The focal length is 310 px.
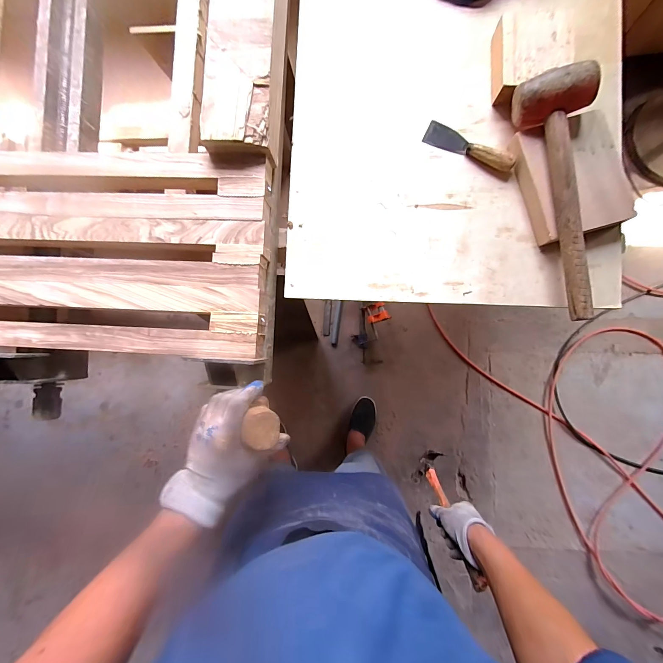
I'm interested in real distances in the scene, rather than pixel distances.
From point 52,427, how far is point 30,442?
0.156 meters

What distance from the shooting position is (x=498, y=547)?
488 mm

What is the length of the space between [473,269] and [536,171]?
0.187 metres

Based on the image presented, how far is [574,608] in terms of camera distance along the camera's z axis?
3.926 feet

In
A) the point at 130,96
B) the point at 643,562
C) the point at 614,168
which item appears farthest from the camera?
the point at 130,96

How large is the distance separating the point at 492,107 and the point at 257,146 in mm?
435

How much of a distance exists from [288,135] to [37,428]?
1.719 m

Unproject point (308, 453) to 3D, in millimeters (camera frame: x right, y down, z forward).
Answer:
(-97, 523, 1322)

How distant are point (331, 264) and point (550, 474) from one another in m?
1.301

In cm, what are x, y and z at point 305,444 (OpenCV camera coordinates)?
(-11.1, 49.1, 133.5)

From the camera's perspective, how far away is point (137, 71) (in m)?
1.363

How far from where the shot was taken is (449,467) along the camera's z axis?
128.2 centimetres

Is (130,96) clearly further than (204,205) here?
Yes

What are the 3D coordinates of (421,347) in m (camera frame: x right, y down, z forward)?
(0.387, 0.068, 1.323)

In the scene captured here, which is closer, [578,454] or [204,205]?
[204,205]

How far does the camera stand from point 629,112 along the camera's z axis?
50.11 inches

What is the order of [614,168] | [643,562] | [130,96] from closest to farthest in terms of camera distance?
1. [614,168]
2. [643,562]
3. [130,96]

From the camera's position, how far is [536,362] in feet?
4.174

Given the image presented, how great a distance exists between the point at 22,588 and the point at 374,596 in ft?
6.829

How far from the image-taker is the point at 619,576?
1178mm

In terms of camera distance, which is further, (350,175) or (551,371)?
(551,371)

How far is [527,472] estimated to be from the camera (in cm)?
125.1

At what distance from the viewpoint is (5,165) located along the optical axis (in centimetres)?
56.7
